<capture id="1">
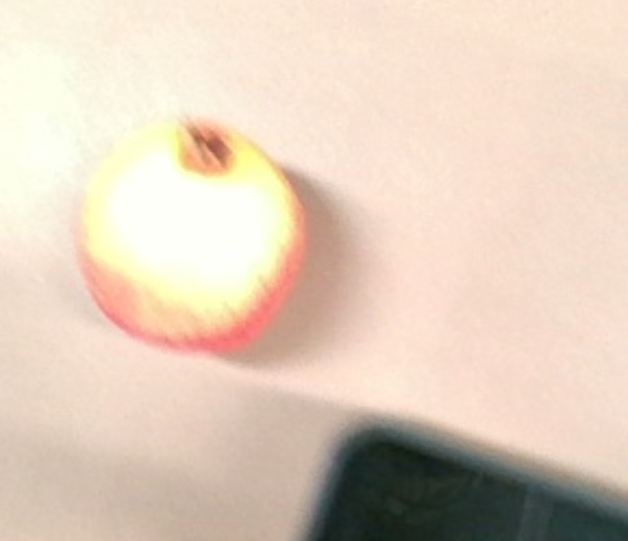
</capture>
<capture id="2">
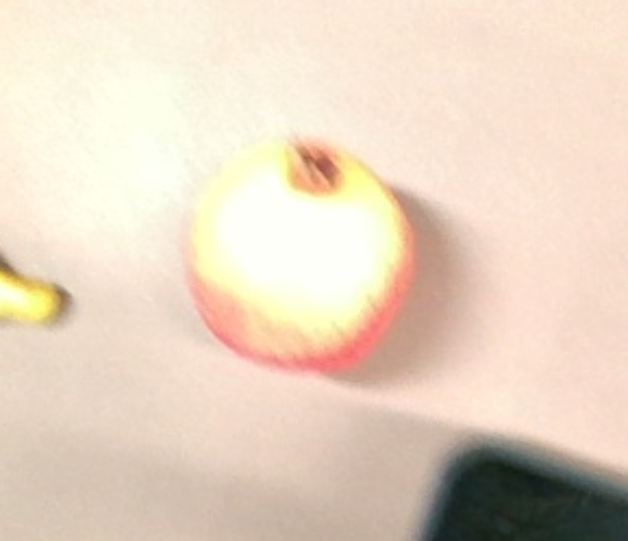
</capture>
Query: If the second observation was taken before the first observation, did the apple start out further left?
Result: No
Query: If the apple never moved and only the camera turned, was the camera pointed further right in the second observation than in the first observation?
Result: No
